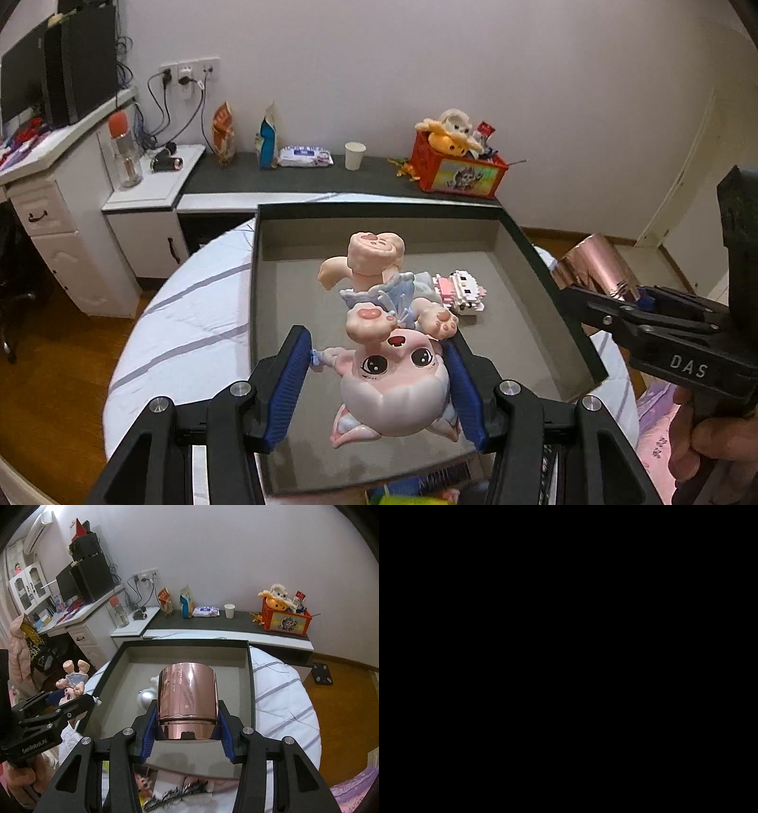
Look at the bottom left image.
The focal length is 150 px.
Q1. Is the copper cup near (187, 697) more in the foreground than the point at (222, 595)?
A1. yep

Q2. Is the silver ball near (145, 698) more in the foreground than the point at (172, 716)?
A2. nope

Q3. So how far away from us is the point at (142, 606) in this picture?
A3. 121.6 centimetres.

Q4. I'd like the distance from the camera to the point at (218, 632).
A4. The depth is 88.6 centimetres.

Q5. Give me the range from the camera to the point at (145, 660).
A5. Close to 34.6 centimetres.

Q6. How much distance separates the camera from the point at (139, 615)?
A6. The camera is 107.4 centimetres from the point at (139, 615).

